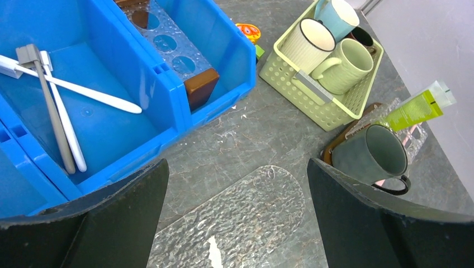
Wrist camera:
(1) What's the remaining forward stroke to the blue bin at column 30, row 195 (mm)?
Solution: 43 mm.
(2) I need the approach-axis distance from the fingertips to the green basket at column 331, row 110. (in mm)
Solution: 245 mm.
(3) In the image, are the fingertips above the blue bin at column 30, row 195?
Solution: Yes.
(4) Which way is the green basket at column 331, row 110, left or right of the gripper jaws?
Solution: Right.
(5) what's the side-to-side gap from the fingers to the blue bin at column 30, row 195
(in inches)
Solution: Left 9.5 in.
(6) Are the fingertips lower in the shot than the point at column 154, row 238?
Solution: No.
